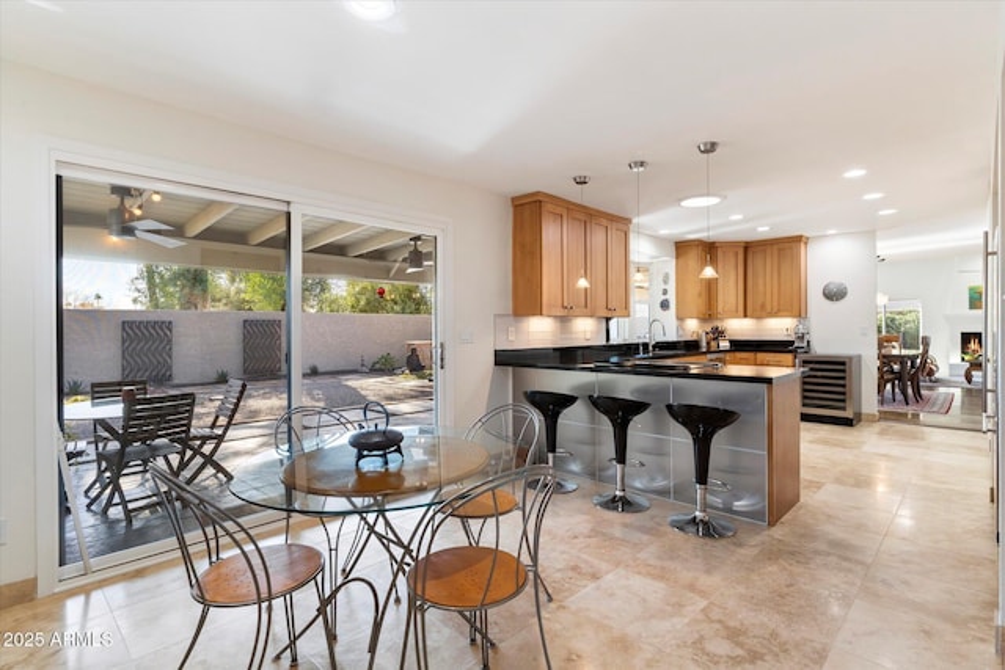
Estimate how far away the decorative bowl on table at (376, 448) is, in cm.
202.9
